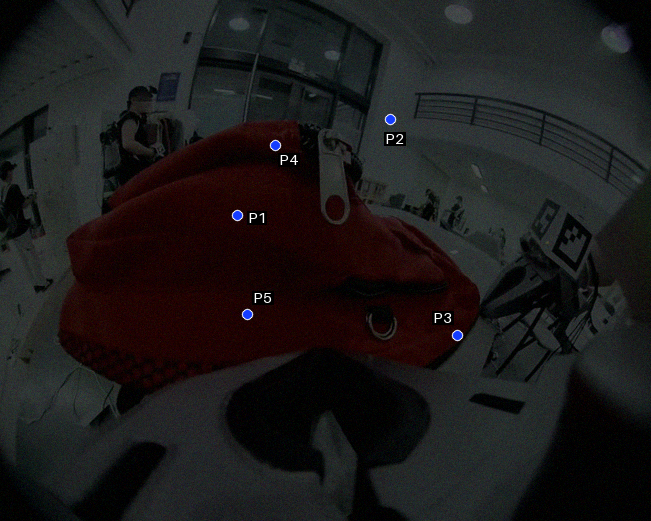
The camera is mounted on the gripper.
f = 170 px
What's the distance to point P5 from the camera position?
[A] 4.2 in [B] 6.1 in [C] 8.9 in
[A] 4.2 in
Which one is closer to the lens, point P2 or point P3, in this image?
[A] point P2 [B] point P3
[B] point P3
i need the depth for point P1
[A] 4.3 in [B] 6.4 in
[A] 4.3 in
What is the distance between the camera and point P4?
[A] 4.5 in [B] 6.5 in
[A] 4.5 in
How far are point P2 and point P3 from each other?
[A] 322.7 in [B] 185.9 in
[B] 185.9 in
